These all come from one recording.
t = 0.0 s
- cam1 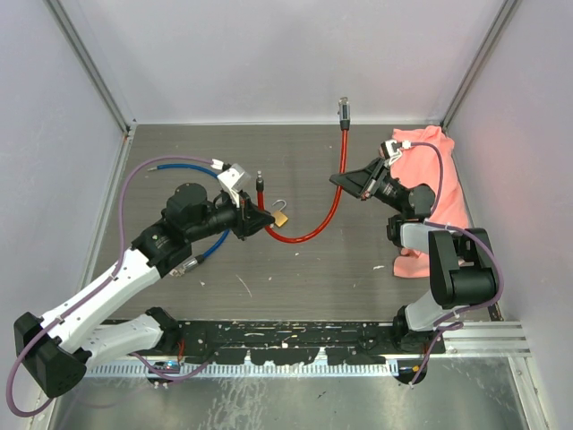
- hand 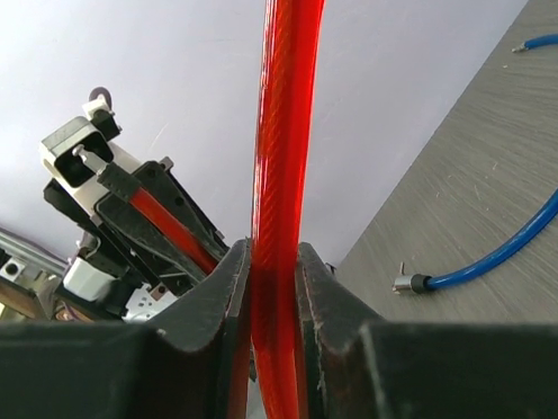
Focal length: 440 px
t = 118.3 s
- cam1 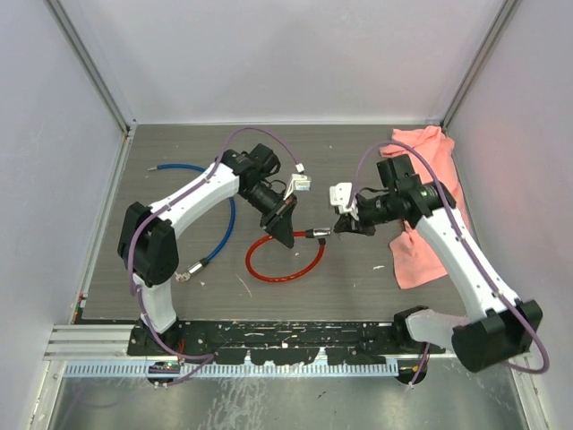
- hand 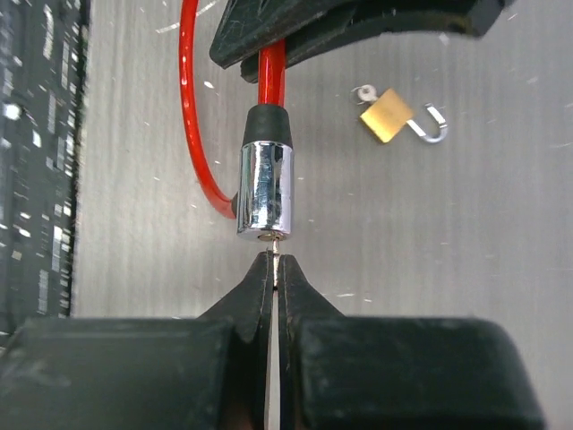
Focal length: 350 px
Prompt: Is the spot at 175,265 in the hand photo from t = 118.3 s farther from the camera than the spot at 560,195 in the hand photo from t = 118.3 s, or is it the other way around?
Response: The spot at 560,195 in the hand photo from t = 118.3 s

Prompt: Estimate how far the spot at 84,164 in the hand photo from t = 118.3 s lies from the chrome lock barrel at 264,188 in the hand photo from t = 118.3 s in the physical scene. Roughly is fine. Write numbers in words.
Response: Ten inches

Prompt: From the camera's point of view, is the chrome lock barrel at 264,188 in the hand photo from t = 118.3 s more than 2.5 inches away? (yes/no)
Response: Yes

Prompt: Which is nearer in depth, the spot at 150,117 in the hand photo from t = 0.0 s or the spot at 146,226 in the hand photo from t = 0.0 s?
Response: The spot at 146,226 in the hand photo from t = 0.0 s

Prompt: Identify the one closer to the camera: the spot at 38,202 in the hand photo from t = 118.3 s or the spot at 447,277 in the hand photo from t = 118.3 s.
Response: The spot at 38,202 in the hand photo from t = 118.3 s

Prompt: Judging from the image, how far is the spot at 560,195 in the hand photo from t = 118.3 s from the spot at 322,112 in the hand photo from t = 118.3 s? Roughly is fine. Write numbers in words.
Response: Twelve inches

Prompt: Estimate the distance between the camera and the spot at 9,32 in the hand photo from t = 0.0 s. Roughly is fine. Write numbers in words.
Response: Thirty-two inches

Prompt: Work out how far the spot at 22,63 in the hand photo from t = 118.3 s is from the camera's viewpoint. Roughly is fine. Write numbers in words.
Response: Thirteen inches

